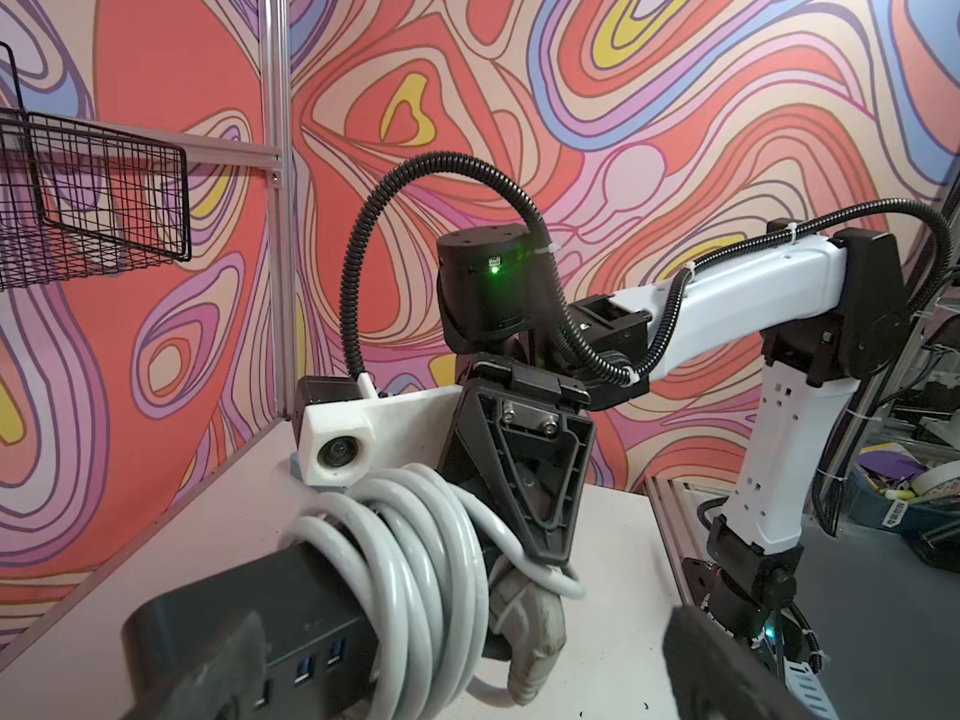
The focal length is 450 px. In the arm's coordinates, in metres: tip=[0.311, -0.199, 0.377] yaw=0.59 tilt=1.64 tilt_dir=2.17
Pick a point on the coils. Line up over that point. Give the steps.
Coils: at (416, 543)
Going straight down, the gripper lands: below the picture
Gap right in the picture ≈ -0.012 m
Gap up in the picture ≈ 0.041 m
Picture right, in the arm's axes = (cos(yaw), sin(yaw)) = (cos(0.59), sin(0.59)) = (0.831, 0.556)
Picture up, in the arm's axes = (-sin(yaw), cos(yaw)) = (-0.556, 0.831)
Move = gap right · picture right + gap up · picture up = -0.012 · (0.831, 0.556) + 0.041 · (-0.556, 0.831) = (-0.033, 0.027) m
New position = tip + move = (0.311, -0.199) + (-0.033, 0.027) = (0.278, -0.172) m
Distance to move = √((-0.033)² + 0.027²) = 0.043 m
Lined up before moving (within 0.02 m)? 0.043 ≥ 0.02, so no
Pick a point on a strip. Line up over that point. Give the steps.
Strip: at (275, 587)
Going straight down, the gripper lands: below the picture
Gap right in the picture ≈ -0.051 m
Gap up in the picture ≈ 0.030 m
Picture right, in the arm's axes = (cos(yaw), sin(yaw)) = (cos(0.59), sin(0.59)) = (0.831, 0.556)
Picture up, in the arm's axes = (-sin(yaw), cos(yaw)) = (-0.556, 0.831)
Move = gap right · picture right + gap up · picture up = -0.051 · (0.831, 0.556) + 0.030 · (-0.556, 0.831) = (-0.059, -0.003) m
New position = tip + move = (0.311, -0.199) + (-0.059, -0.003) = (0.252, -0.202) m
Distance to move = √((-0.059)² + (-0.003)²) = 0.059 m
Lined up before moving (within 0.02 m)? 0.059 ≥ 0.02, so no
